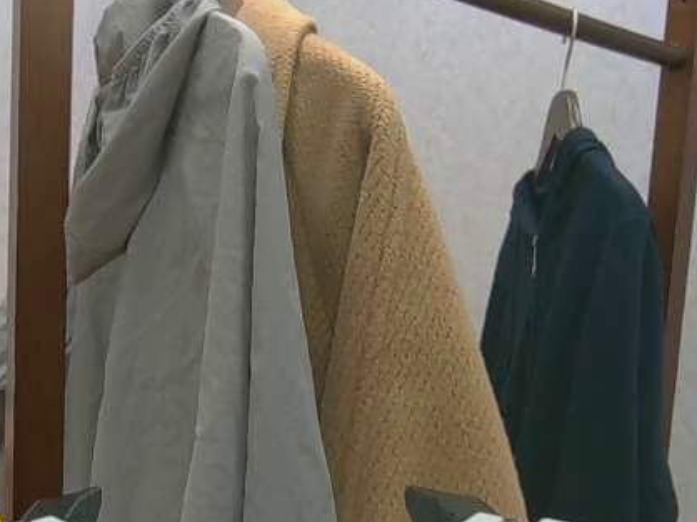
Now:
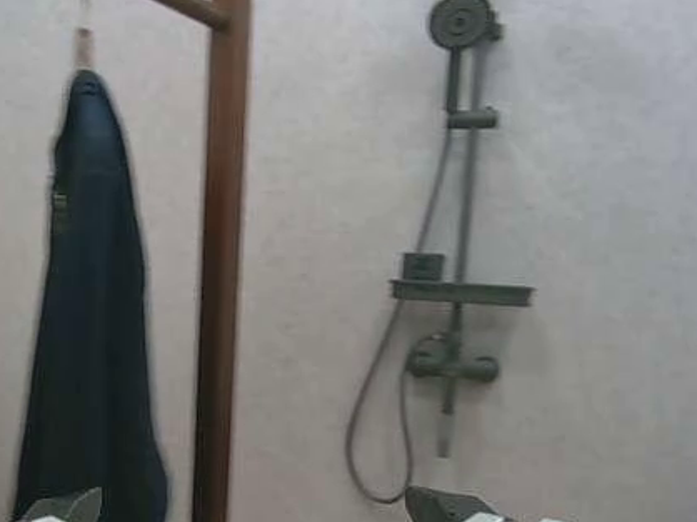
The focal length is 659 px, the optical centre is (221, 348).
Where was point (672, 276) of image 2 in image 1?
out of view
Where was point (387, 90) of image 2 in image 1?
out of view
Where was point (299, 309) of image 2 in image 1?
[687, 332]
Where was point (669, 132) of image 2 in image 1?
out of view
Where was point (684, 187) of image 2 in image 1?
out of view
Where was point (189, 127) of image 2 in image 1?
hidden
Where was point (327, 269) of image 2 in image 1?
out of view
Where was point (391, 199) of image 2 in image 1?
out of view
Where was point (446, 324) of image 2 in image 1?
out of view
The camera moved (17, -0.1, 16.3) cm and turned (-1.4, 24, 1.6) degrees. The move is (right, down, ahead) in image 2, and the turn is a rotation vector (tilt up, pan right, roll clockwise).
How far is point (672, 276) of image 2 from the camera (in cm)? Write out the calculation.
Same point in image 1: out of view, so can't triangulate
Estimated depth ≈ 131.8 cm
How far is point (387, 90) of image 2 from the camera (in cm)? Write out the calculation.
Same point in image 1: out of view, so can't triangulate
Estimated depth ≈ 148.3 cm
